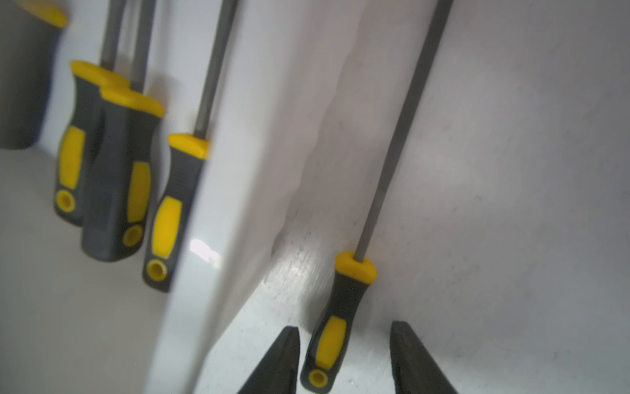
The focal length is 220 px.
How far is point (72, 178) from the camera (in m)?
0.081
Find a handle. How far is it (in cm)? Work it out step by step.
Location: (189, 148)
Edge pixels: (159, 290), (190, 135)
Apparent size = √((190 − 159)² + (290 − 135)²) = 158 px
Actual size ≈ 5.5 cm
Distance from the camera = focal length × actual size ÷ apparent size = 220 × 5.5 ÷ 158 = 7.7 cm
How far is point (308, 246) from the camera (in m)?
0.096
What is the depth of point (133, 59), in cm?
8.2
